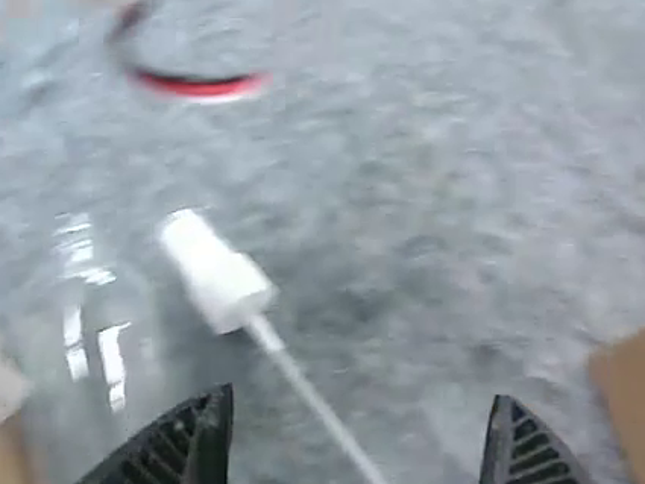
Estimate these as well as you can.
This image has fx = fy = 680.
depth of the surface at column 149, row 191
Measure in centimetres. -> 26 cm
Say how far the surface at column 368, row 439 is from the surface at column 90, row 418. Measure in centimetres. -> 9 cm
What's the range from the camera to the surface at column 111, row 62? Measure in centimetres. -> 28 cm
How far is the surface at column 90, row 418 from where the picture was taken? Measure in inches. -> 9 in
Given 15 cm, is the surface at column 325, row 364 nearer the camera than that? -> no
